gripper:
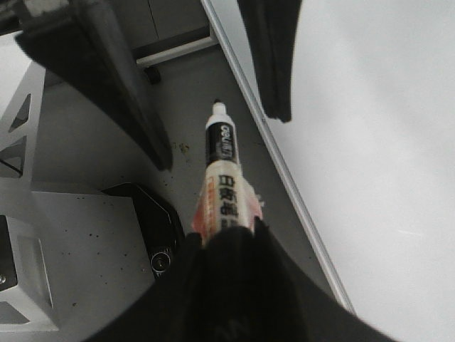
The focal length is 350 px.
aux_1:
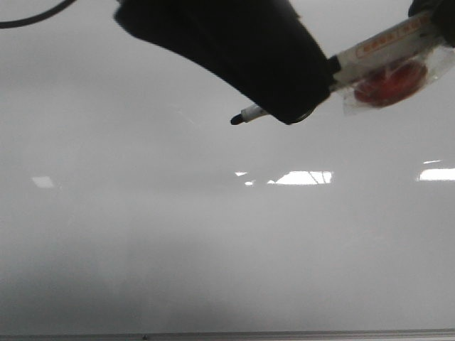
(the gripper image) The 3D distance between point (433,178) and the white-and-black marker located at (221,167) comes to 24.7 centimeters.
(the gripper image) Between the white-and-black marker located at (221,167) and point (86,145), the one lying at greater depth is point (86,145).
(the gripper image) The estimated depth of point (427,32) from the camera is 29.6 centimeters.
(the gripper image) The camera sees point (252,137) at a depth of 113.2 centimeters.
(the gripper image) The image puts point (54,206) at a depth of 59.2 centimeters.
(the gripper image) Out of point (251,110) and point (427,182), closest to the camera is point (427,182).
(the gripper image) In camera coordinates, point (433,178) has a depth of 30.9 centimeters.
